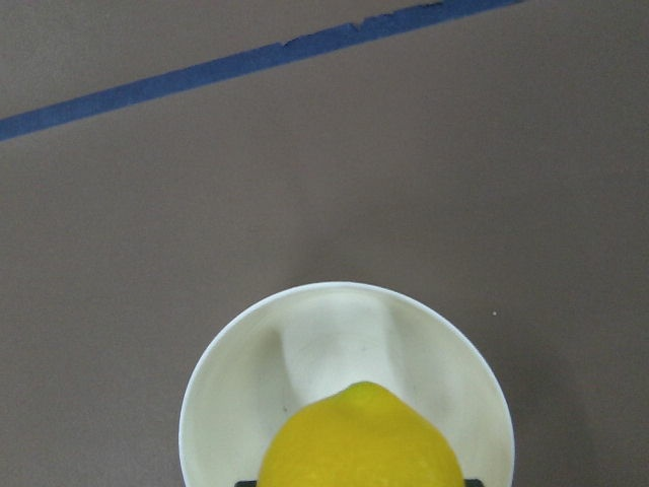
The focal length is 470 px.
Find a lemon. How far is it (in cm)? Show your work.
Location: (359, 436)
Edge pixels: (277, 434), (441, 434)
Apparent size = 441 − 277 = 164 px
Real size ≈ 5.3 cm
Depth = focal length × real size / apparent size = 470 × 5.3 / 164 = 15.2 cm
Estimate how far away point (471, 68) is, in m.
0.19
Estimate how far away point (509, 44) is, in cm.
19.1
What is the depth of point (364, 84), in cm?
20.0
